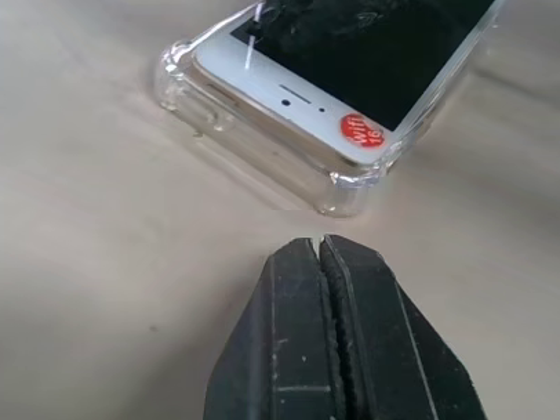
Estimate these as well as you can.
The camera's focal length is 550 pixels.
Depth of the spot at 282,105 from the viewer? 13.0 centimeters
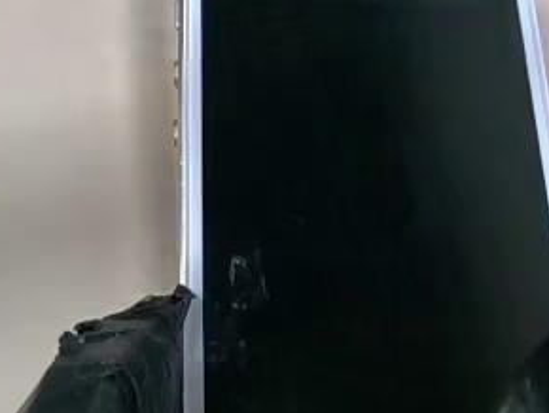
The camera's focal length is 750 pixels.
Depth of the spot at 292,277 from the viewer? 10.3 centimeters
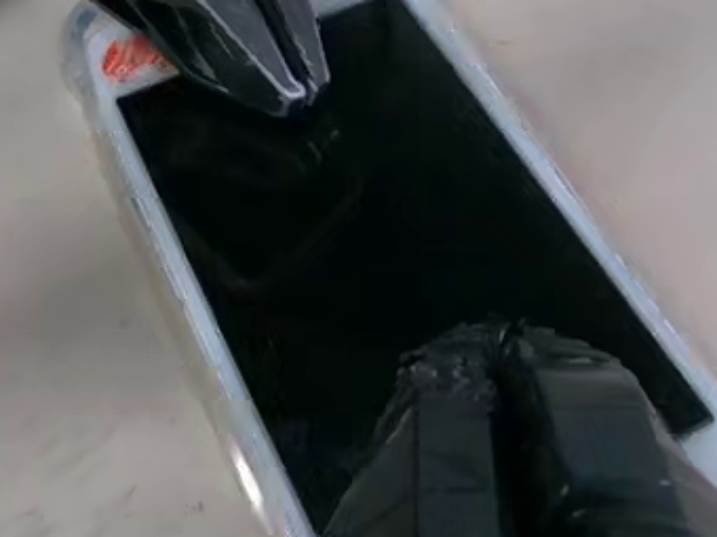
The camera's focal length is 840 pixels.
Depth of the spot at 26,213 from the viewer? 12.0 centimeters
